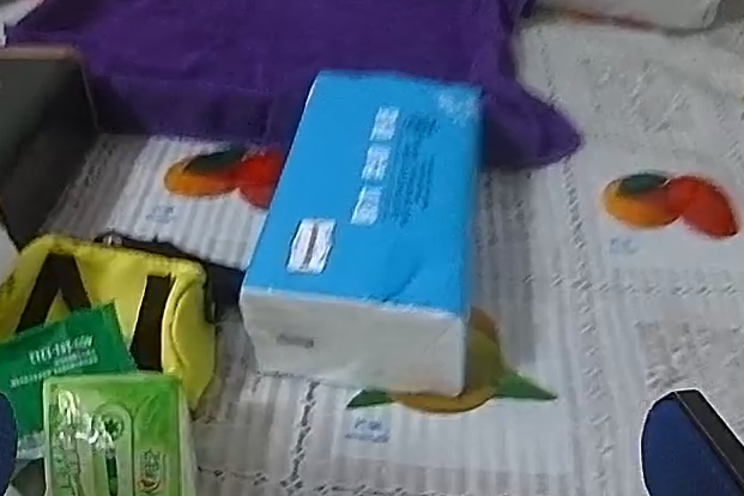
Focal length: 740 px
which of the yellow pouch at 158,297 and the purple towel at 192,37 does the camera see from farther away The purple towel
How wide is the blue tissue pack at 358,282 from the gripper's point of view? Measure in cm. 8.5 cm
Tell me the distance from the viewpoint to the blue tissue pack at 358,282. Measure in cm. 27.7 cm
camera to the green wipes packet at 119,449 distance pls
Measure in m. 0.237 m
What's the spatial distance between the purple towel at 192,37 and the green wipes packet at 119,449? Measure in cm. 35.3 cm
